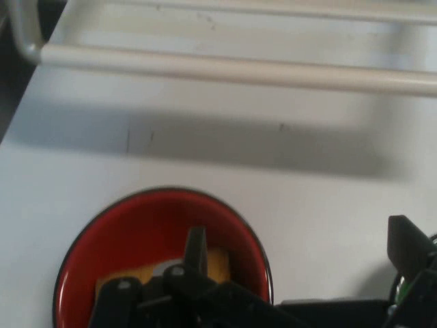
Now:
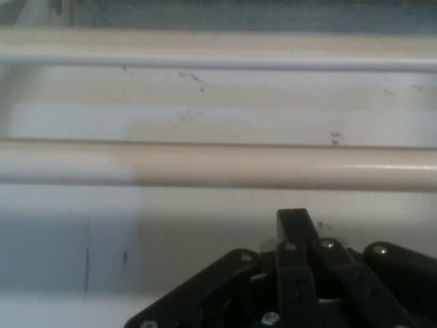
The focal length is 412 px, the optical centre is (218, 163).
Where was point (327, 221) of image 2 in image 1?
[286, 123]
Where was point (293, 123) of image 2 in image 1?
[276, 56]
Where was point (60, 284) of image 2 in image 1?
[111, 147]
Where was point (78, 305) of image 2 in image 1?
[122, 160]
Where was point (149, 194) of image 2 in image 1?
[170, 98]
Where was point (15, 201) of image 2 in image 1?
[82, 96]
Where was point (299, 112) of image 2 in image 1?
[281, 48]
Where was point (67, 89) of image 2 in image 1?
[117, 21]
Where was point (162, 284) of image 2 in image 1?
[174, 153]
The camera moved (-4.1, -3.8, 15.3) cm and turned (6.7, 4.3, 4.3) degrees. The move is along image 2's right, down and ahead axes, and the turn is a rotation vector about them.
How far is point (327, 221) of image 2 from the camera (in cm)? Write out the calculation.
Match in image 1: (286, 123)
Lens distortion: small
Corrected for the turn = (286, 123) rotated by (-6.7, -4.3, -4.3) degrees = (253, 168)
Disparity in x = 253 − 327 = -74 px
Pixels from centre = 253 − 218 = 35 px
Depth = (focal length × move right − pixels from centre × move ahead) ÷ disparity = (412 × (-4.1) − 35 × 15.3) ÷ (-74) = (-1689.2 − 535.5) ÷ (-74) = -2224.7 ÷ (-74) = 30.1 cm
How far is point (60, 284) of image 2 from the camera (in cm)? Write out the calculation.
Match in image 1: (111, 147)
Lens distortion: small
Corrected for the turn = (111, 147) rotated by (-6.7, -4.3, -4.3) degrees = (78, 205)
Disparity in y = 205 − 284 = -79 px
Pixels from centre = 205 − 163 = 42 px
Depth = (focal length × move down − pixels from centre × move ahead) ÷ disparity = (412 × (-3.8) − 42 × 15.3) ÷ (-79) = (-1565.6 − 642.6) ÷ (-79) = -2208.2 ÷ (-79) = 28.0 cm
